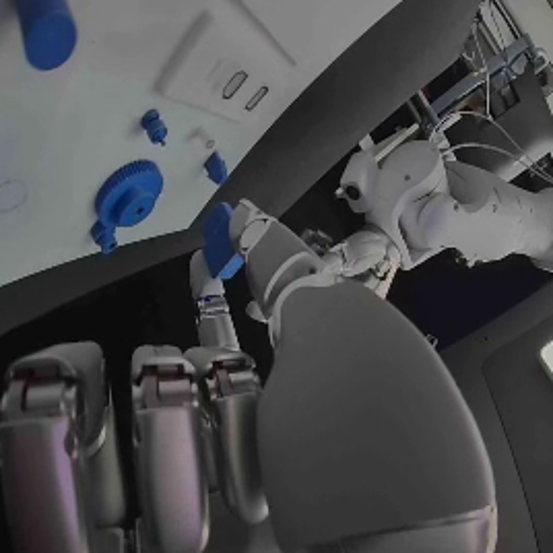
Between the surface at [131, 166] and the surface at [485, 300], the distance is 372.2 cm.
Relative to the surface at [77, 201], the surface at [186, 225] is further back by 20.4 cm.
Of the pair the surface at [192, 178] and the surface at [131, 166], the one farther out is the surface at [192, 178].
Depth comparison of the surface at [477, 409] and the surface at [176, 213]: the farther is the surface at [477, 409].
The depth of the surface at [485, 300] is 279.5 cm.
The surface at [176, 213] and the surface at [186, 225] are 5.5 cm apart.
